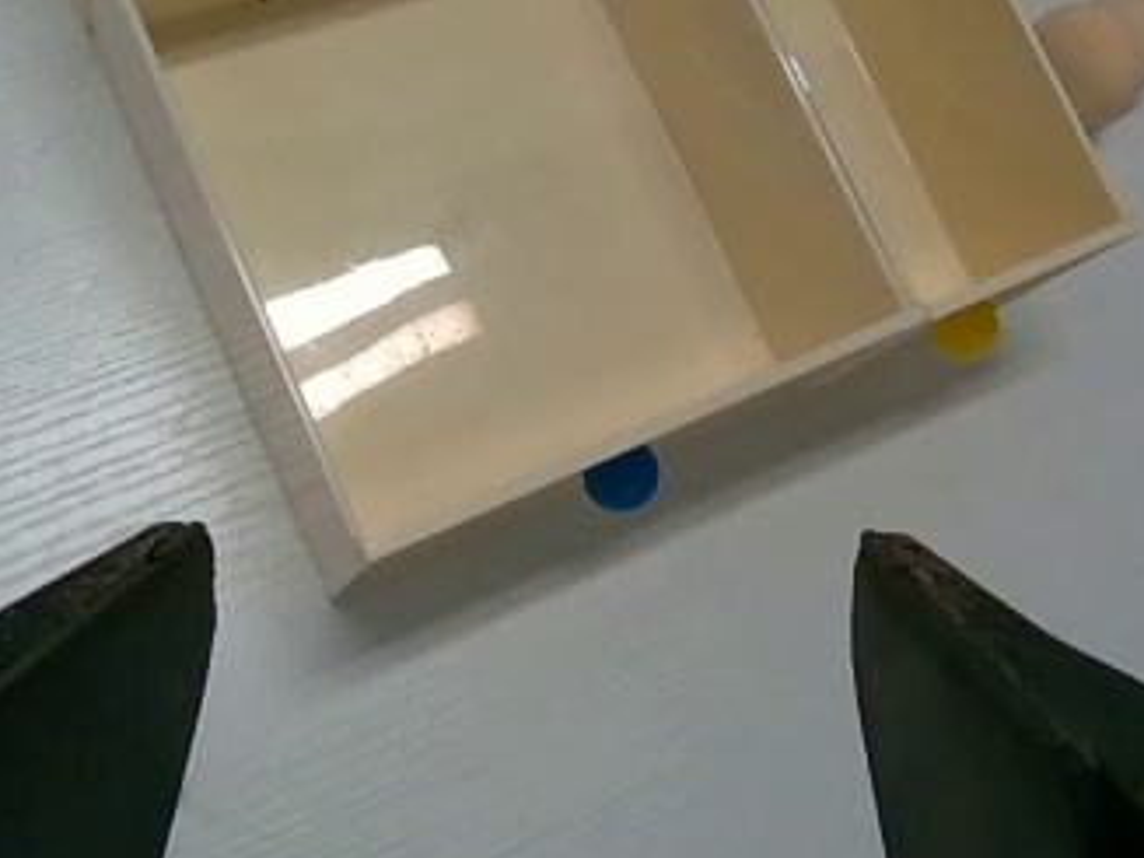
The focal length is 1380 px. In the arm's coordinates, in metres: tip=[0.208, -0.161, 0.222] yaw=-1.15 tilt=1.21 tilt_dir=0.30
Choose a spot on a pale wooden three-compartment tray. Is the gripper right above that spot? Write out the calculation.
Pale wooden three-compartment tray: pixel (582, 92)
Going straight down, the gripper lands at: (303, 715)
Error right in the image ~ 0.069 m
Error up in the image ~ 0.179 m
Image right, in the arm's axes = (cos(yaw), sin(yaw)) = (cos(-1.15), sin(-1.15)) = (0.408, -0.913)
Image up, in the arm's axes = (-sin(yaw), cos(yaw)) = (0.913, 0.408)
Move = error right * image right + error up * image up = 0.069 * (0.408, -0.913) + 0.179 * (0.913, 0.408) = (0.192, 0.010) m
Target = tip + move = (0.208, -0.161) + (0.192, 0.010) = (0.400, -0.151) m
Length of the move = sqrt(0.192**2 + 0.010**2) = 0.192 m
Lined up (within 0.02 m)? 0.192 >= 0.02, so no
